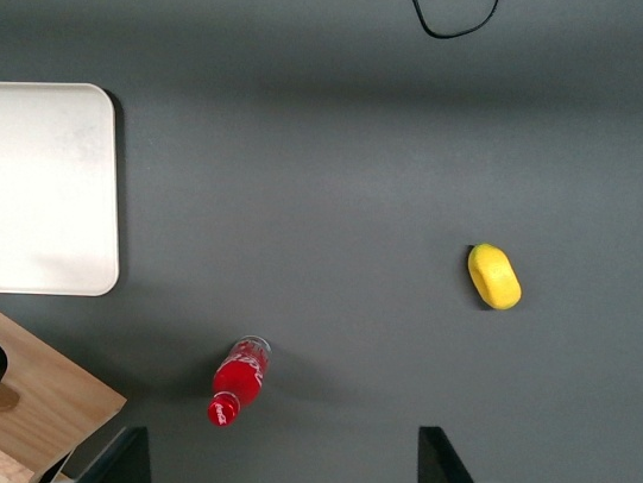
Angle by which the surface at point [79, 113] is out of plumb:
89 deg
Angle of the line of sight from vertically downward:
4 deg
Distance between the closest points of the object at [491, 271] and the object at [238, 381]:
27 cm
